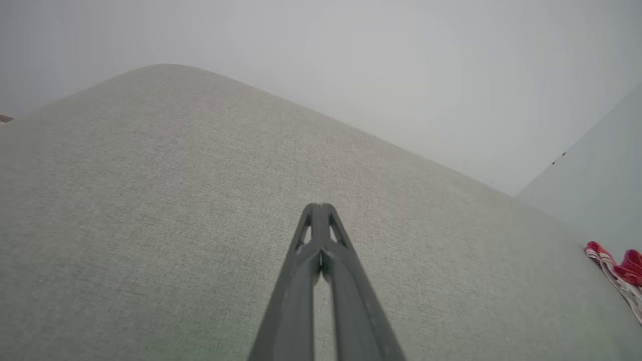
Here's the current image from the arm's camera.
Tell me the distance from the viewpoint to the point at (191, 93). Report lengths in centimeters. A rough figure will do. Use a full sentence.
The point at (191, 93) has a depth from the camera of 34 centimeters.
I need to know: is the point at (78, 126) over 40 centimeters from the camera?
No.
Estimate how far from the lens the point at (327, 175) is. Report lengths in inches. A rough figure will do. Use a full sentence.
From where the picture was taken, the point at (327, 175) is about 12 inches away.
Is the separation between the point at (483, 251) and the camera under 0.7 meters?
Yes.
